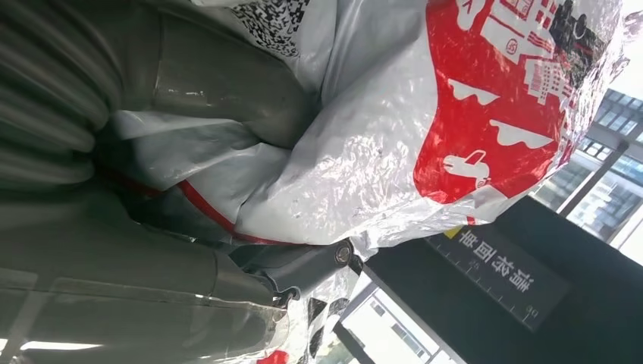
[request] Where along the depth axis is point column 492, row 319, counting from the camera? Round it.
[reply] Its depth is about 10 inches.
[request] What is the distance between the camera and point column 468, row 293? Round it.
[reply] Roughly 10 inches.
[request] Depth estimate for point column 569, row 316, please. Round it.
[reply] Depth: 9 inches.
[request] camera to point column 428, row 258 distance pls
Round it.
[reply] Depth: 11 inches.
